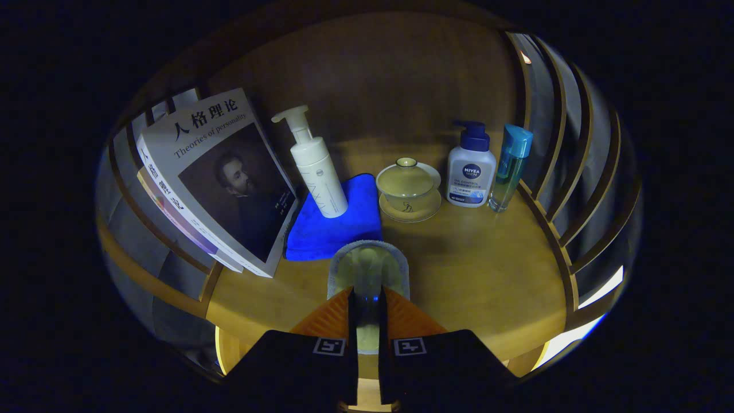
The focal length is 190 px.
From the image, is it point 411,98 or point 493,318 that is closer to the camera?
point 493,318

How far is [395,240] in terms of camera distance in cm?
23.2

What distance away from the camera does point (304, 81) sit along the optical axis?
192 mm

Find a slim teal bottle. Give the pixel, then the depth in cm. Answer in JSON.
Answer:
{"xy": [510, 166], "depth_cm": 16.7}

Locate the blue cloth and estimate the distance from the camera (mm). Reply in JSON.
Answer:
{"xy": [338, 220], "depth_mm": 250}

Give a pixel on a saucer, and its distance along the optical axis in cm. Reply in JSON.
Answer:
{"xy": [412, 217], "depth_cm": 23.3}

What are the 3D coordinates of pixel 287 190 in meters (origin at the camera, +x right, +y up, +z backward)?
(-0.140, 0.046, -0.287)

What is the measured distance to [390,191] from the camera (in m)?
0.210

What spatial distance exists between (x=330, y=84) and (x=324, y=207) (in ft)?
0.677

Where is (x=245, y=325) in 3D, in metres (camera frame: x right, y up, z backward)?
(-0.175, -0.177, -0.168)

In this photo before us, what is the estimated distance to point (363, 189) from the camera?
29.1cm

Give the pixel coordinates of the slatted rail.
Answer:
(155, 277)

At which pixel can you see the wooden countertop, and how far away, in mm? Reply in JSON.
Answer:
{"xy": [481, 275], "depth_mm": 170}

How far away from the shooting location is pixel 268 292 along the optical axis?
206 millimetres

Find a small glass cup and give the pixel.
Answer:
[368, 273]

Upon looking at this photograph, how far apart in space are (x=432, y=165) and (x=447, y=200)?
76 mm

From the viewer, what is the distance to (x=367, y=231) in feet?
0.744

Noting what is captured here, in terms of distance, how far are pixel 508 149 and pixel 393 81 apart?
6.98 inches

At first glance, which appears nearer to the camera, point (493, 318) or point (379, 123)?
point (493, 318)

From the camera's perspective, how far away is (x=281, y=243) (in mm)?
256

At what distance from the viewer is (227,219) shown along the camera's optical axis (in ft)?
0.538

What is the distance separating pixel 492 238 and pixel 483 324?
0.395 ft

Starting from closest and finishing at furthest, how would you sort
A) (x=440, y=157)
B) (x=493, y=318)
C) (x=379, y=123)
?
1. (x=493, y=318)
2. (x=379, y=123)
3. (x=440, y=157)
